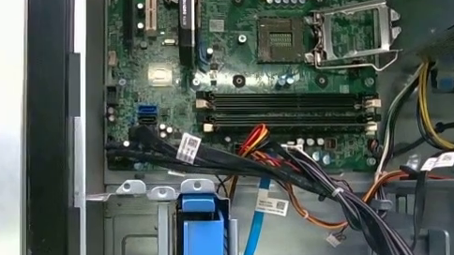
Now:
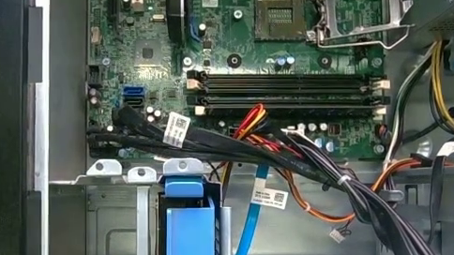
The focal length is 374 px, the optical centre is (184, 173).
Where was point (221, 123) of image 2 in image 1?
[227, 138]
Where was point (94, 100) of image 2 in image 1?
[112, 118]
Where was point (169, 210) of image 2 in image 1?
[185, 222]
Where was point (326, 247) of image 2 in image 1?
[324, 251]
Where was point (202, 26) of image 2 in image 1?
[209, 50]
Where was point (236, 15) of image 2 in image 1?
[241, 39]
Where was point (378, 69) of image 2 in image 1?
[370, 88]
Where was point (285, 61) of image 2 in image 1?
[285, 81]
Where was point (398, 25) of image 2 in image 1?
[388, 50]
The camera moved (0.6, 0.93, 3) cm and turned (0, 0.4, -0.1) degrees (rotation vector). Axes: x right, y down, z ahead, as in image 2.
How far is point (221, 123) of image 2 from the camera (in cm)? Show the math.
Match in image 1: (227, 138)
Lens distortion: small
Without the rotation = (227, 138) rotated by (0, -0.4, 0.1) degrees = (224, 138)
Disparity in y = 138 - 123 = 15 px
Pixels from centre = 138 - 173 = -35 px
Depth = (focal length · move down - pixels from centre · move ahead) / disparity = (374 · 0.93 - (-35) · 3) / 15 = (347.82 - (-105)) / 15 = 452.82 / 15 = 30.2 cm
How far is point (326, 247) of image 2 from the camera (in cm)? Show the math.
Match in image 1: (324, 251)
Lens distortion: small
Without the rotation = (324, 251) rotated by (0, -0.4, 0.1) degrees = (321, 251)
Disparity in x = 321 - 326 = -5 px, too small to triangulate
Depth ≈ 31.8 cm
